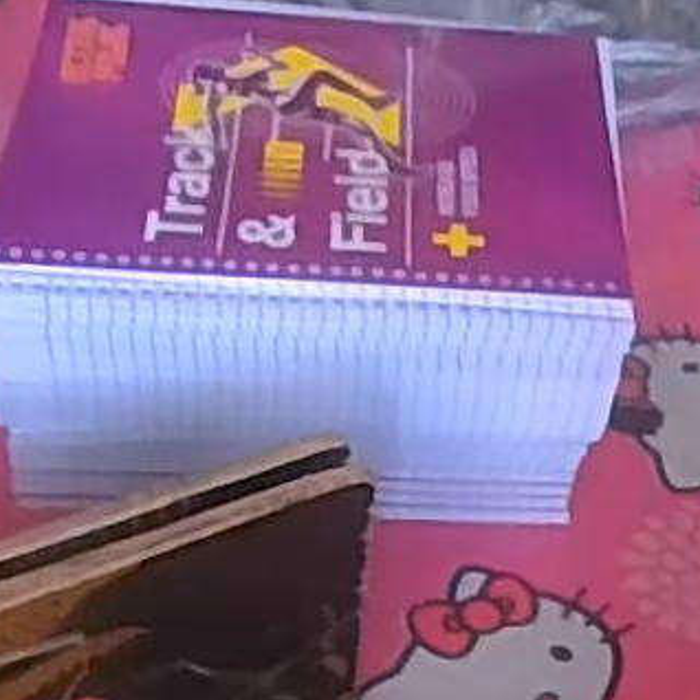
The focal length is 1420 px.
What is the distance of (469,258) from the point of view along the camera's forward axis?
17.53 inches

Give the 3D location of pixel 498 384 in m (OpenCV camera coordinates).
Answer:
(0.048, 0.011, 0.454)

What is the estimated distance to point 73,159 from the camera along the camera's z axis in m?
0.47

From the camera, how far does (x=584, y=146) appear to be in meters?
0.49

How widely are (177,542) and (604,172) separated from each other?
0.21 meters

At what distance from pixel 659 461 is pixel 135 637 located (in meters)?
0.25

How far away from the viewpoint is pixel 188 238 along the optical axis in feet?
1.47

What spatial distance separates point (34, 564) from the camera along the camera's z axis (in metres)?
0.35

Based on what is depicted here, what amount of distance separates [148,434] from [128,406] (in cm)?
1.4

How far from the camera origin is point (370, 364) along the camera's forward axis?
45.2 centimetres

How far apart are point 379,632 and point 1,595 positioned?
0.562ft

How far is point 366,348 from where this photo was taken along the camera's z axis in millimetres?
448

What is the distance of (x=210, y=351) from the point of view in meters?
0.45

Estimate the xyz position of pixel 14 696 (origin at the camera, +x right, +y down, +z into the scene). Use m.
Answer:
(-0.086, 0.089, 0.360)

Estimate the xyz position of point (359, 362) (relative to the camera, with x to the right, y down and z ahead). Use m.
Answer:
(0.003, 0.004, 0.451)

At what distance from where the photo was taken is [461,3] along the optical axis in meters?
0.60

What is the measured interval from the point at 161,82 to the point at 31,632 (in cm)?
22.9
